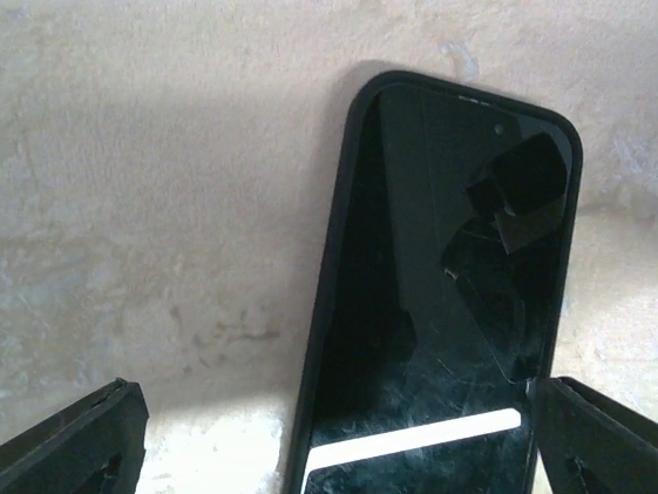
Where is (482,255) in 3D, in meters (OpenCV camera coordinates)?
(0.047, 0.003, 0.140)

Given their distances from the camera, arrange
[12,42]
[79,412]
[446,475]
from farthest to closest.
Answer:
[446,475] → [12,42] → [79,412]

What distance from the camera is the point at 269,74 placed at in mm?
132

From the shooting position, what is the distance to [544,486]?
155 millimetres

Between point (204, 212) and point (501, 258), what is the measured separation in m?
0.090

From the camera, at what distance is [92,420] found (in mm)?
77

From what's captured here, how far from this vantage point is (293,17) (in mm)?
134

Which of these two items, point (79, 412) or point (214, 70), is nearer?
point (79, 412)

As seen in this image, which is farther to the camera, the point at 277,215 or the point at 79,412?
the point at 277,215

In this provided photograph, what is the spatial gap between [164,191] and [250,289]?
0.036 metres

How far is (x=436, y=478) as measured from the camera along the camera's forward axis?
0.451ft

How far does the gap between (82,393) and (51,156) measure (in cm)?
6.4

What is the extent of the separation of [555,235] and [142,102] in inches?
5.19

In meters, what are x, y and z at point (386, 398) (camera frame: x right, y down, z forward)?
(0.017, 0.044, 0.133)

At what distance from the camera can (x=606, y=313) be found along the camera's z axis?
15.9cm

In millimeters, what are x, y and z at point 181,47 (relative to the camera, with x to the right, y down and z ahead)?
(-41, -56, 127)

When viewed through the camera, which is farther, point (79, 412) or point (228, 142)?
point (228, 142)

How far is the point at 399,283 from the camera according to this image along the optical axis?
5.25 inches

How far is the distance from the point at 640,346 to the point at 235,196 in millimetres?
151

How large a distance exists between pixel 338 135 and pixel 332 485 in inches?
4.01

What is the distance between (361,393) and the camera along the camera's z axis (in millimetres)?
131

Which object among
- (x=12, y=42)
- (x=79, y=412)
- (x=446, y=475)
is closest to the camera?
(x=79, y=412)

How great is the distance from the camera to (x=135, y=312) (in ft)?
0.413
